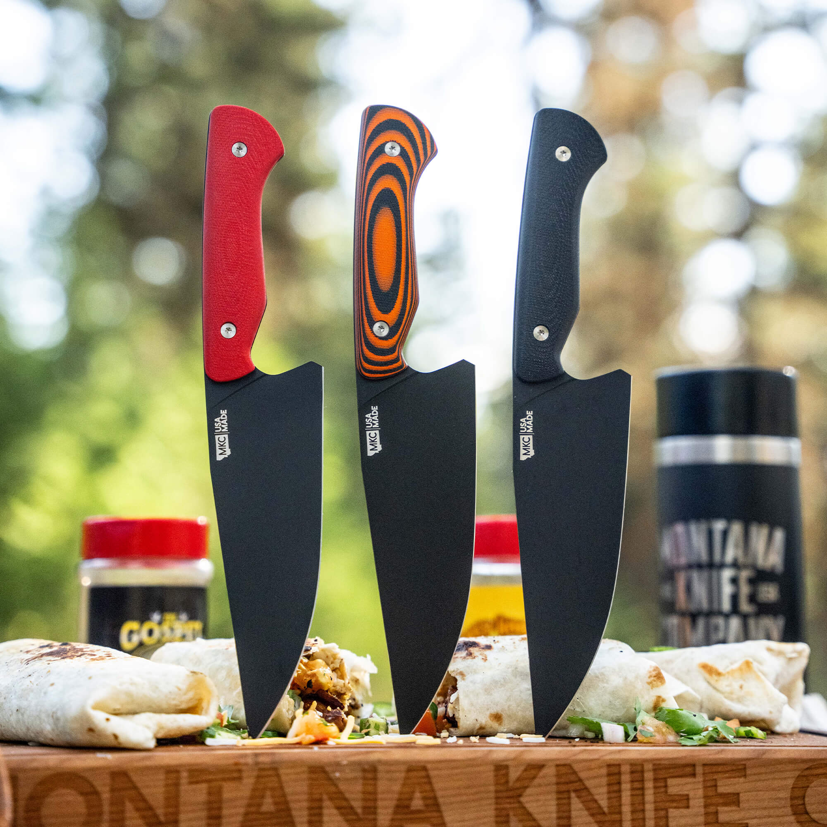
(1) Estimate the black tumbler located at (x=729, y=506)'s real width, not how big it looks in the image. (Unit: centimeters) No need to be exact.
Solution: 8 centimeters, roughly.
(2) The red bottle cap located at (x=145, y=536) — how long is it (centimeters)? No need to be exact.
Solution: 7 centimeters, roughly.
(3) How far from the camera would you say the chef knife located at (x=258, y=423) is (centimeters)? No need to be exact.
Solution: About 61 centimeters.
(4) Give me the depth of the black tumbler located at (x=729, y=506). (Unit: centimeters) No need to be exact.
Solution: Estimated at 76 centimeters.
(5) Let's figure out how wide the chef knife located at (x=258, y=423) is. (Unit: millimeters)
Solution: Around 48 millimeters, I'd say.
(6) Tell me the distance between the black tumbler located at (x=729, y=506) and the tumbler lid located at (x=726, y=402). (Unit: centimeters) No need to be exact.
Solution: Somewhere around 6 centimeters.
